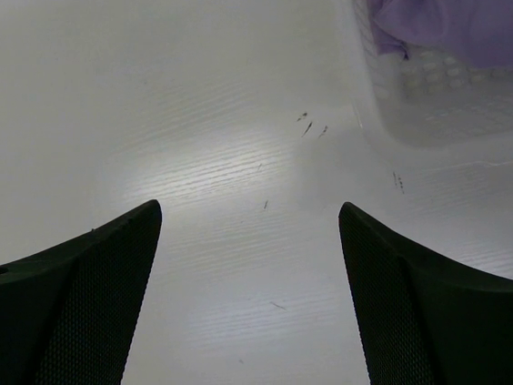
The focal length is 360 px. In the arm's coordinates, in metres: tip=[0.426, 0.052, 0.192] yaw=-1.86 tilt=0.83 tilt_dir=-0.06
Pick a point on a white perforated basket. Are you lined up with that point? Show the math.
White perforated basket: pixel (437, 94)
Spot straight below the gripper: (304, 172)
Offset right in the picture ≈ 0.106 m
Offset up in the picture ≈ 0.066 m
Picture right, in the arm's axes = (cos(yaw), sin(yaw)) = (cos(-1.86), sin(-1.86)) = (-0.285, -0.958)
Picture up, in the arm's axes = (-sin(yaw), cos(yaw)) = (0.958, -0.285)
Move = offset right · picture right + offset up · picture up = 0.106 · (-0.285, -0.958) + 0.066 · (0.958, -0.285) = (0.033, -0.120) m
Goal = tip + move = (0.426, 0.052) + (0.033, -0.120) = (0.459, -0.068) m
Distance to move = √(0.033² + (-0.120)²) = 0.124 m
Lined up (within 0.02 m)? 0.124 ≥ 0.02, so no
